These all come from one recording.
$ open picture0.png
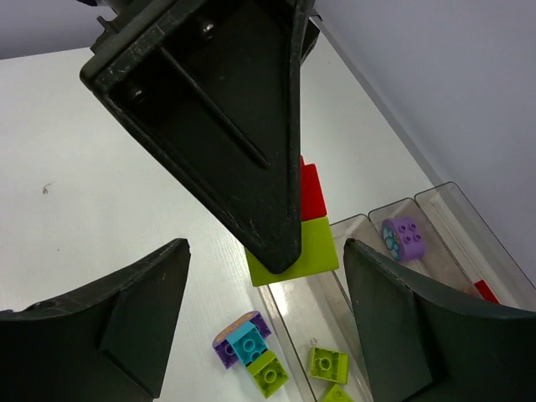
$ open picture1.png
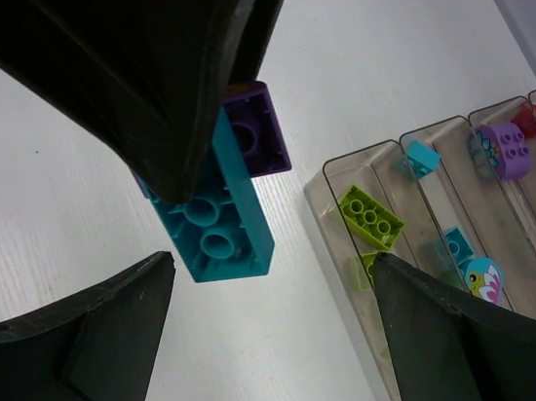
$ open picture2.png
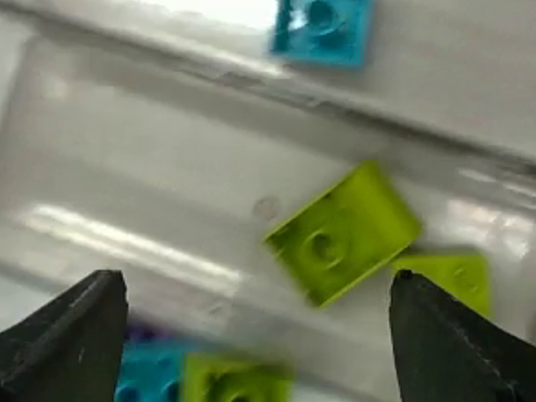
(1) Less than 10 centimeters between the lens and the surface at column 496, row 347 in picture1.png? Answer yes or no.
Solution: yes
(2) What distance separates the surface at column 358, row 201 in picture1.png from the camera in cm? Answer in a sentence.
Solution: The depth is 35.4 centimeters.
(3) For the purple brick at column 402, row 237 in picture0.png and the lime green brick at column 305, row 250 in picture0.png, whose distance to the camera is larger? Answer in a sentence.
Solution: The purple brick is more distant.
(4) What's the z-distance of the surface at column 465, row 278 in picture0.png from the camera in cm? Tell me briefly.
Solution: Roughly 39.8 centimeters.
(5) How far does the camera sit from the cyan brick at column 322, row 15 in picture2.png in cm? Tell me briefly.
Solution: 24.2 centimeters, roughly.
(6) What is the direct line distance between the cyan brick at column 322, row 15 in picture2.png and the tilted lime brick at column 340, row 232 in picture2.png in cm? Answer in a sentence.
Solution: The distance is about 7.3 centimeters.
